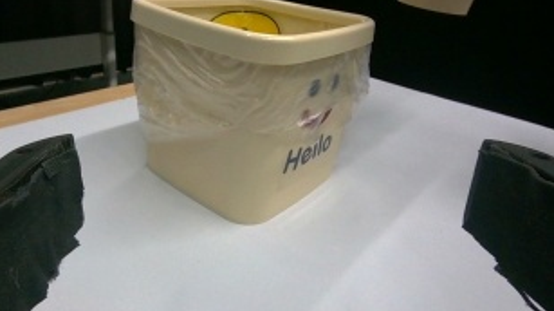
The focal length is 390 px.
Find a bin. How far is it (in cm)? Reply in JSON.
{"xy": [251, 62], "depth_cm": 24.6}
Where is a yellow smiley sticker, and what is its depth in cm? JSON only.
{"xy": [248, 20], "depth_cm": 40.2}
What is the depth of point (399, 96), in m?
0.623
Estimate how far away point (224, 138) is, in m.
0.284
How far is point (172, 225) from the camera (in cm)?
29.9
